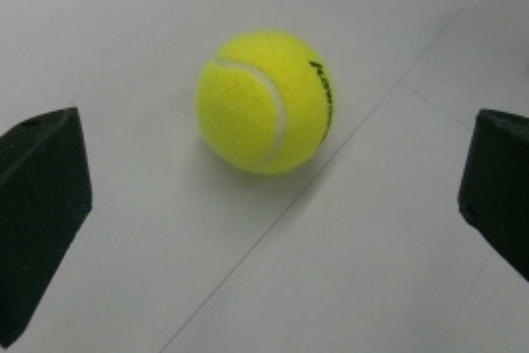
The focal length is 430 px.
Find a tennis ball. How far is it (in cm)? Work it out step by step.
Pixel: (264, 94)
Endpoints: (264, 30), (264, 172)
Span in the image = 172 − 30 = 142 px
Real span ≈ 6.2 cm
Depth = focal length × real span ÷ span in the image = 430 × 6.2 ÷ 142 = 18.8 cm
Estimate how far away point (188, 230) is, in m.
0.206
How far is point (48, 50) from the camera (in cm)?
25.3
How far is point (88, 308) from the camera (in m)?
0.183
